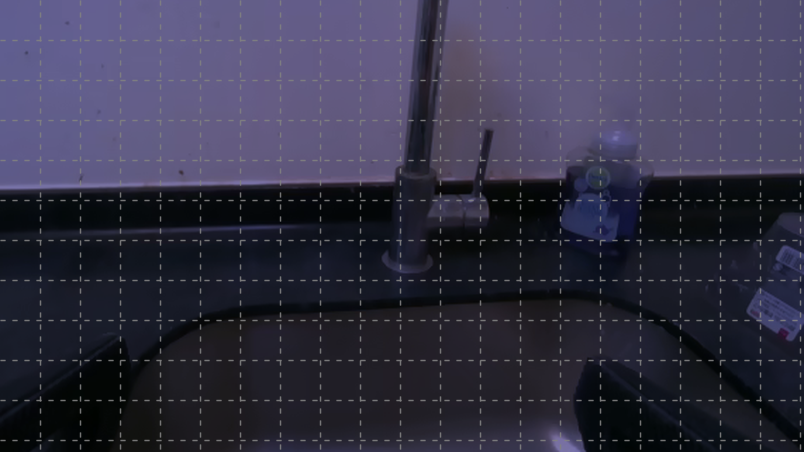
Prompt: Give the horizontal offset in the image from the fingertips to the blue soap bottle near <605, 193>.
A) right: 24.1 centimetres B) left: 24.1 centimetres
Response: A

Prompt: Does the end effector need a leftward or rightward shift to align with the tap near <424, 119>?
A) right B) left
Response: A

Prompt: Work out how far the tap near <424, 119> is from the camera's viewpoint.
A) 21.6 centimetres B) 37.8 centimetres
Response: B

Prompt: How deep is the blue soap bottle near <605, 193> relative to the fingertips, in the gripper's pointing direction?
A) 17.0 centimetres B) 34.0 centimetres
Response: B

